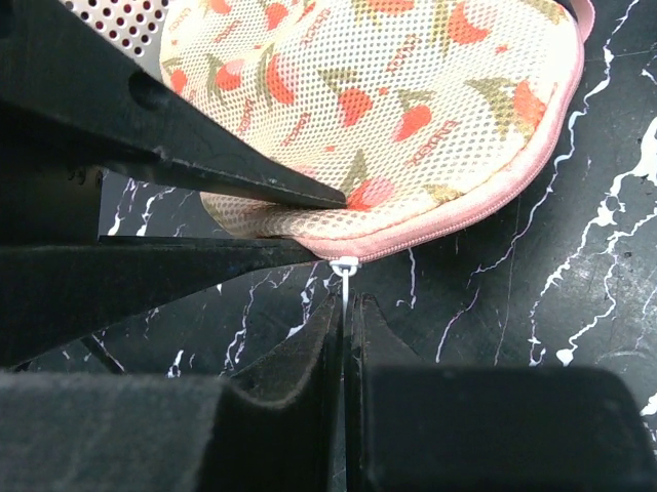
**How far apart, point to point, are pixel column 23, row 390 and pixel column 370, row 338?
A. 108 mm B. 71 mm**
B

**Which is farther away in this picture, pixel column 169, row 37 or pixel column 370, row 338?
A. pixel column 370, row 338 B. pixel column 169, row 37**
B

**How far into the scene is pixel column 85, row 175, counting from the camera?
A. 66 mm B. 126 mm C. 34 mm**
B

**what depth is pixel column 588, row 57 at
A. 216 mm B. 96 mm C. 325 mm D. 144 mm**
A

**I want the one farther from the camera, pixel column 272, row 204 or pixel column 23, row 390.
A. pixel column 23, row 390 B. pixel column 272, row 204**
B

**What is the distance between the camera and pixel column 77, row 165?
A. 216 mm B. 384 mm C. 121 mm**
C

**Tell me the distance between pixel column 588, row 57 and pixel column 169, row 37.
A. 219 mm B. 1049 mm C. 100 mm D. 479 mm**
A

